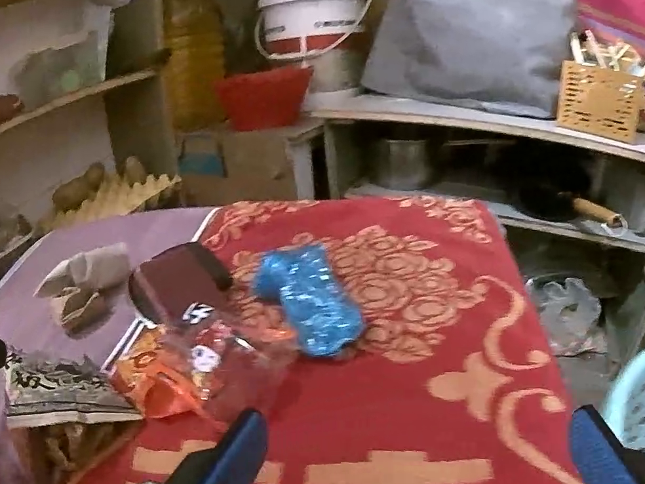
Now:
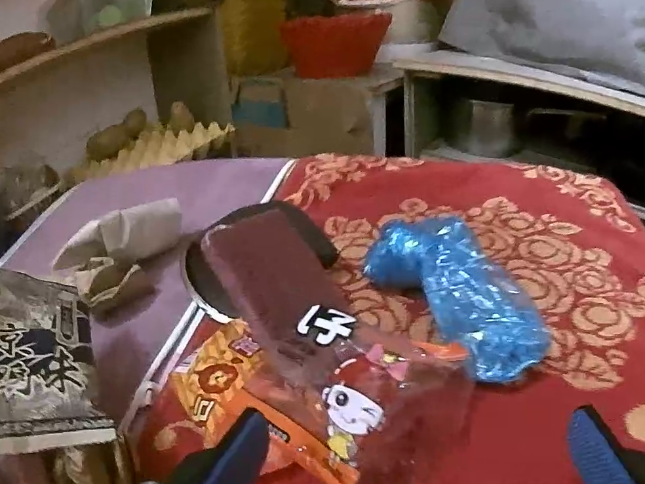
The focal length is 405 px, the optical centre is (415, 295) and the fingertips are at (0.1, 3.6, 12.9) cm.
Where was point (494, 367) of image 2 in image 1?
[319, 344]
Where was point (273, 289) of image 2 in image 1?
[180, 301]
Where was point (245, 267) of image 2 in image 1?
[161, 286]
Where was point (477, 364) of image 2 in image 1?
[307, 342]
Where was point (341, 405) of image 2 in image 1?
[198, 356]
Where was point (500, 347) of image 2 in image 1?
[323, 329]
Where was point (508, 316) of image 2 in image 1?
[332, 308]
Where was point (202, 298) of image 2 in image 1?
[141, 314]
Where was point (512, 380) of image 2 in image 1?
[335, 354]
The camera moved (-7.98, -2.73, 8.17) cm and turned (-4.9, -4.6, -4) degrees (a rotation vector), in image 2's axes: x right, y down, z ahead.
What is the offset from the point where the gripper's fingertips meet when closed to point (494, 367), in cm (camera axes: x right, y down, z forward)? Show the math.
In image 1: (319, 344)
Lens distortion: small
Without the rotation = (319, 344) rotated by (4.9, 4.6, 4) degrees = (351, 303)
Parallax in x = 351 - 494 = -143 px
Pixels from centre = 351 - 415 = -64 px
Depth = (focal length · move right - pixels from centre · move ahead) / parallax = (405 · (-7.98) - (-64) · 8.17) / (-143) = (-3231.9 - (-522.88)) / (-143) = -2709.02 / (-143) = 18.9 cm
Right of the camera ≈ 3.8 cm
Down from the camera ≈ 3.5 cm
From the fingertips = (right, down, depth) - fingertips = (3.8, 3.5, 18.9) - (0.1, 3.6, 12.9) = (3.7, -0.1, 6.0) cm
If I closed now, would that point be between the fingertips? no
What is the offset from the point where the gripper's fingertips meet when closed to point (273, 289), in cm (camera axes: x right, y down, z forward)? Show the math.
In image 1: (180, 301)
Lens distortion: too large to triangulate
Estimated depth ≈ 18.8 cm
Right of the camera ≈ -6.9 cm
Down from the camera ≈ -0.3 cm
From the fingertips = (right, down, depth) - fingertips = (-6.9, -0.3, 18.8) - (0.1, 3.6, 12.9) = (-7.0, -3.9, 5.9) cm
If I closed now, would that point be between the fingertips? no
